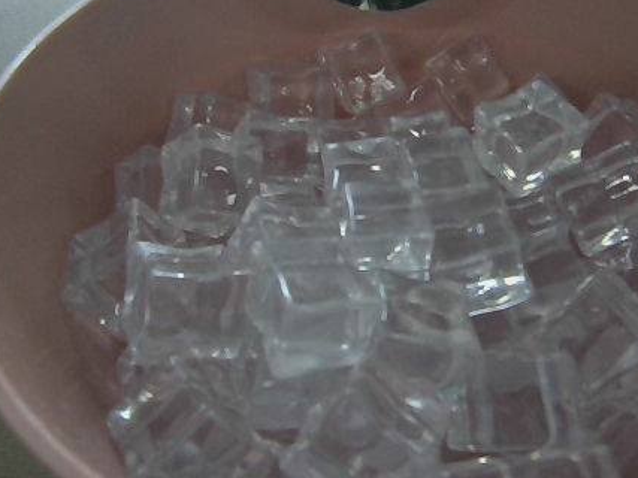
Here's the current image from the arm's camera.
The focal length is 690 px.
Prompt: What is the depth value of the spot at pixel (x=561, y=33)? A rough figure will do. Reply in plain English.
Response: About 22 centimeters.

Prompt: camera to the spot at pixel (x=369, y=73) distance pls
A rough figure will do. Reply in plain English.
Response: Roughly 23 centimeters.

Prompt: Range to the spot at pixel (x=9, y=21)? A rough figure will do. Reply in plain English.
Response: It's 36 centimeters away.

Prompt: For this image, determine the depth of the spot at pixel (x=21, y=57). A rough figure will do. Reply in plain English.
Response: I'd say 17 centimeters.

